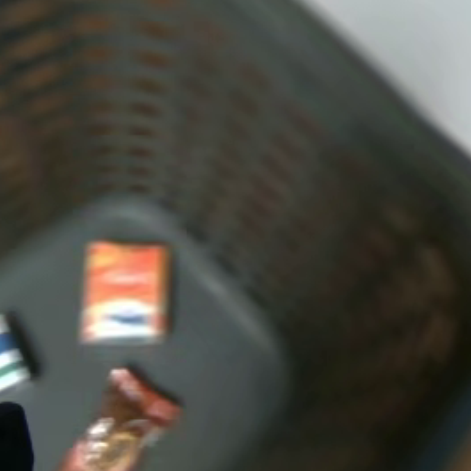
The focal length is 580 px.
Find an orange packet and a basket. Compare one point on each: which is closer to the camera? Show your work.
Orange packet: at (125, 301), depth ≈ 42.4 cm
Basket: at (34, 82), depth ≈ 32.9 cm
Comparison: 32.9 < 42.4
Closer to the camera: basket
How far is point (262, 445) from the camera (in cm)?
41.4
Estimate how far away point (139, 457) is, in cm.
39.6
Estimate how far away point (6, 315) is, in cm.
41.5
